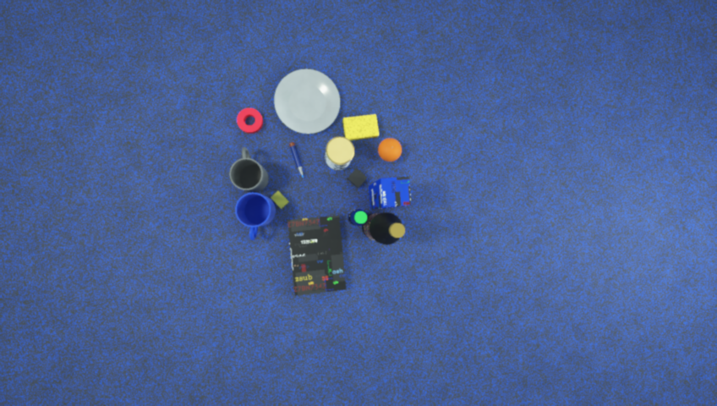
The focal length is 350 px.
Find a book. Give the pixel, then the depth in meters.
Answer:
(316, 255), 0.965 meters

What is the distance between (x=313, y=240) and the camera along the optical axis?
0.965m

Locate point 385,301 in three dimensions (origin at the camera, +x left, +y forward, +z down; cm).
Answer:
(-7.7, 100.8, 28.3)

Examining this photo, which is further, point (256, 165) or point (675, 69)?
point (675, 69)

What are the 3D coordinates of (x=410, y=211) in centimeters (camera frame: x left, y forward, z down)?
(-15.2, 102.7, 2.4)

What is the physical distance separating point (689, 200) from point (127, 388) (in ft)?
5.778

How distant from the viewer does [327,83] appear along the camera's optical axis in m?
1.000

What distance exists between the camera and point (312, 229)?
96.6cm

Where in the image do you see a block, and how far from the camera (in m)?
[357,178], 0.990 m

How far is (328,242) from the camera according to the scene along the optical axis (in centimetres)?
97.0

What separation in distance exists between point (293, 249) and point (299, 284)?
0.314 feet

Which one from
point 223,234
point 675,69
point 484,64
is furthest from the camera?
point 675,69

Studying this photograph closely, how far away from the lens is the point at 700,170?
3.735 feet

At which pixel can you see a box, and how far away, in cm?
(390, 193), 81.9 cm

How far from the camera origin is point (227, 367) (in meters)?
0.953

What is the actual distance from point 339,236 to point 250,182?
0.951 feet

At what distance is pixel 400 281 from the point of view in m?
1.015

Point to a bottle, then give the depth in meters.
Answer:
(383,227), 0.780 meters

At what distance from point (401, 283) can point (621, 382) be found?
2.494ft

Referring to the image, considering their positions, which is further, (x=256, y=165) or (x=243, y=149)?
(x=256, y=165)

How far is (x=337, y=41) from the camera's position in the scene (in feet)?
3.359
